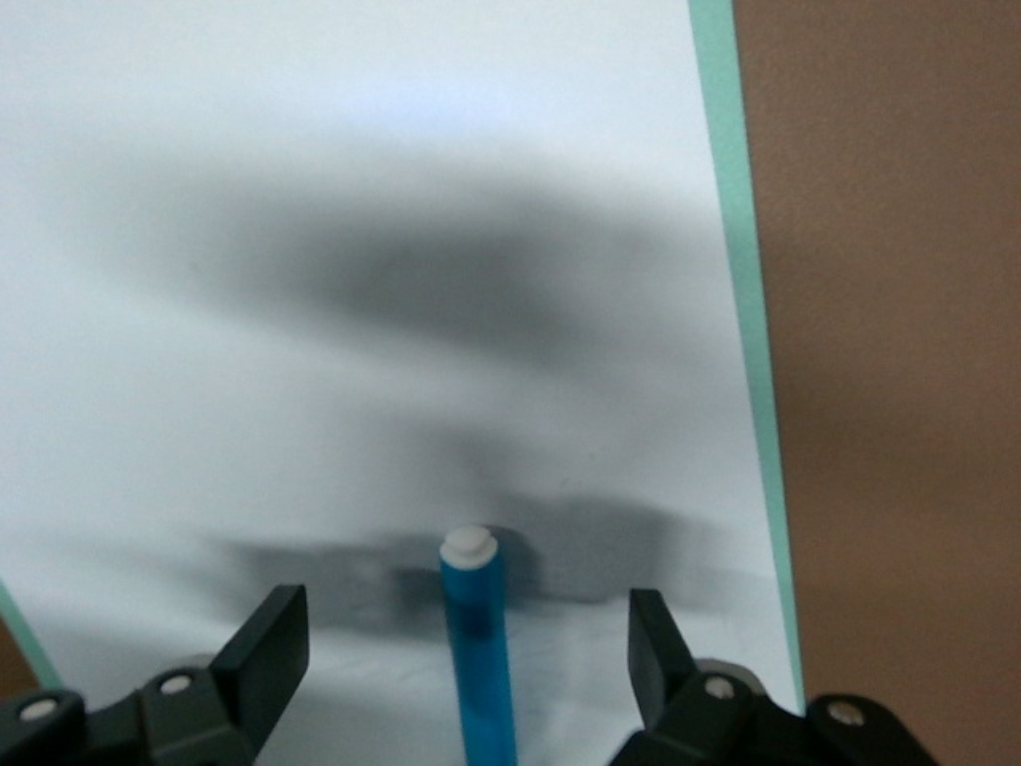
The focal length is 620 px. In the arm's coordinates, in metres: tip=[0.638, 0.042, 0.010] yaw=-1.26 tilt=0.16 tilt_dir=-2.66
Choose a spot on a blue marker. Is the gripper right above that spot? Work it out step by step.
Blue marker: pixel (479, 655)
Where the gripper would land: (473, 610)
Gap right in the picture ≈ 0.000 m
Gap up in the picture ≈ -0.015 m
Picture right, in the arm's axes = (cos(yaw), sin(yaw)) = (cos(-1.26), sin(-1.26)) = (0.306, -0.952)
Picture up, in the arm's axes = (-sin(yaw), cos(yaw)) = (0.952, 0.306)
Move = gap right × picture right + gap up × picture up = 0.000 × (0.306, -0.952) + (-0.015) × (0.952, 0.306) = (-0.014, -0.005) m
Target = tip + move = (0.638, 0.042) + (-0.014, -0.005) = (0.624, 0.037) m
Distance to move = √((-0.014)² + (-0.005)²) = 0.015 m
Lined up (within 0.02 m)? 0.015 < 0.02, so yes
